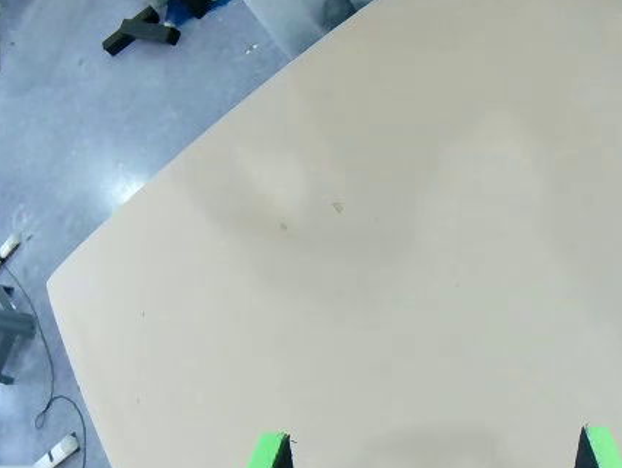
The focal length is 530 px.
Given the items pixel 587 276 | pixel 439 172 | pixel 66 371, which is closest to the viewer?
pixel 587 276

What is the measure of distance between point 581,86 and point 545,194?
118mm

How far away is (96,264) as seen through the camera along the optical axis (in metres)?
0.612

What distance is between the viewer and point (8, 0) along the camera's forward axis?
2.899 metres

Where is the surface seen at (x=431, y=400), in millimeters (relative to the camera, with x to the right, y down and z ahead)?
(101, 139, 418)

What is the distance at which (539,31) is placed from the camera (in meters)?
0.475

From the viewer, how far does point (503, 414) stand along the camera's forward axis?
392mm

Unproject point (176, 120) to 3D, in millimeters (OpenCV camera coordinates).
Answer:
(-488, -415, 1853)

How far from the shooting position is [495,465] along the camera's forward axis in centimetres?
38.1

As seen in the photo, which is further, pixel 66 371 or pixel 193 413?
pixel 66 371

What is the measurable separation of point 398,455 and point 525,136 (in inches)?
12.08

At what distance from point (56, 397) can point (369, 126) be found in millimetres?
1740

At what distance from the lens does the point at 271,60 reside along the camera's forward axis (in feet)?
5.753

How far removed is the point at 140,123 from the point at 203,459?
167.9 centimetres

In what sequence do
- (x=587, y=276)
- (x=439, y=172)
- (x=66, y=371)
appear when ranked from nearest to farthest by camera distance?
1. (x=587, y=276)
2. (x=439, y=172)
3. (x=66, y=371)

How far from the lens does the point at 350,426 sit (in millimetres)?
439

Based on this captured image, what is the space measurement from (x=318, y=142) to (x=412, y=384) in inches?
10.13

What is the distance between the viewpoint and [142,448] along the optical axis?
51.7cm

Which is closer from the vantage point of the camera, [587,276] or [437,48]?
[587,276]

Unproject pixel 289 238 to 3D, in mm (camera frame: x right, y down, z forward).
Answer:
(-21, 4, 516)

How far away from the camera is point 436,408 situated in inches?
16.33

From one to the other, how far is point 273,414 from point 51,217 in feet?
6.135

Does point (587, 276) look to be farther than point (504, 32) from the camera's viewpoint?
No
